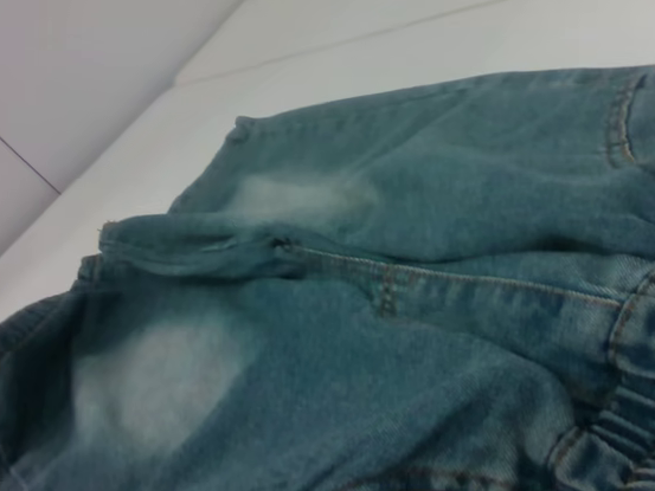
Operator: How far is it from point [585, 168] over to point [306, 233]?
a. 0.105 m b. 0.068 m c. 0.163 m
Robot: c
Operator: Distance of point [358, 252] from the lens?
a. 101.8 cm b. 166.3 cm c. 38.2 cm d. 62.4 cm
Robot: c
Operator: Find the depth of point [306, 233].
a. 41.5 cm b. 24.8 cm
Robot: a
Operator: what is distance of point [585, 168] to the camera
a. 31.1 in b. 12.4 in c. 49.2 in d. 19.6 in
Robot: b
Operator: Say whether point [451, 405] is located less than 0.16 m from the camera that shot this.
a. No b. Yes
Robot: a
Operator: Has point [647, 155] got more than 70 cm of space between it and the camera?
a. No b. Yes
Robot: a
